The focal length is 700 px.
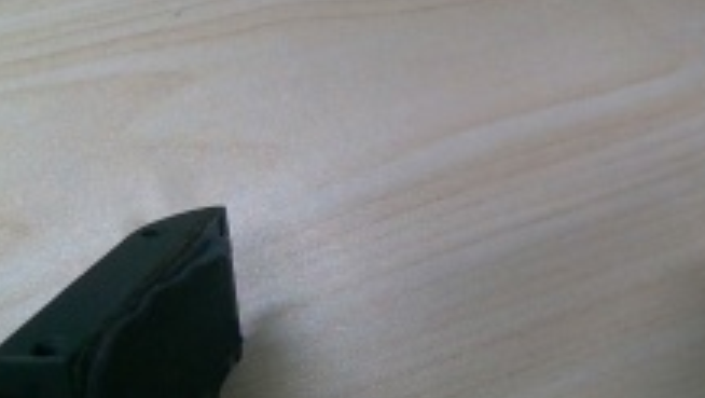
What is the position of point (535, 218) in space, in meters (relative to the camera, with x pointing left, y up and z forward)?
(-0.029, -0.003, 0.109)

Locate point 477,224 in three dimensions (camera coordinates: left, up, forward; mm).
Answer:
(-20, -4, 110)

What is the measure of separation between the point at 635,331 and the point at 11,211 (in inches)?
3.93

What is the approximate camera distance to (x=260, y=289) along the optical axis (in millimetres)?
109

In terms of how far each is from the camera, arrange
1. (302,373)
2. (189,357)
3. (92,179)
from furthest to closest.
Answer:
(92,179), (302,373), (189,357)

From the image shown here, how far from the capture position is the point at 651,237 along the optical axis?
105mm

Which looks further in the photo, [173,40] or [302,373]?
[173,40]

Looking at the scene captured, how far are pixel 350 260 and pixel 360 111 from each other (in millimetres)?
28

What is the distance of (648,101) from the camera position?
0.385 feet

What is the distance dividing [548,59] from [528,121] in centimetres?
1.4

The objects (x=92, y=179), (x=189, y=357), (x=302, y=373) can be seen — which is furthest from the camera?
(x=92, y=179)

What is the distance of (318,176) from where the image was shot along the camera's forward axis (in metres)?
0.118

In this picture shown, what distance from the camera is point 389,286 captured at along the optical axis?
0.106 meters

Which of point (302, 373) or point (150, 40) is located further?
point (150, 40)

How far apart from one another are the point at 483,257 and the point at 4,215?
7.7 centimetres

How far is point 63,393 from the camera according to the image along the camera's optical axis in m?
0.062

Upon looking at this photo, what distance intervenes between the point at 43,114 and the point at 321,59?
4.9cm

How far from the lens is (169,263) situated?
0.077 metres

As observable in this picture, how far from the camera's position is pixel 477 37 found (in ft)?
0.425

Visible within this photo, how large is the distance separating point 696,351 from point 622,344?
1.1 centimetres

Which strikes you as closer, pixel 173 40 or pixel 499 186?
pixel 499 186

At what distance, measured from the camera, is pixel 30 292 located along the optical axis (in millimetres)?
114

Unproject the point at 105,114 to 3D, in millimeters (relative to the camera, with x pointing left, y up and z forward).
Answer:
(42, 14, 130)
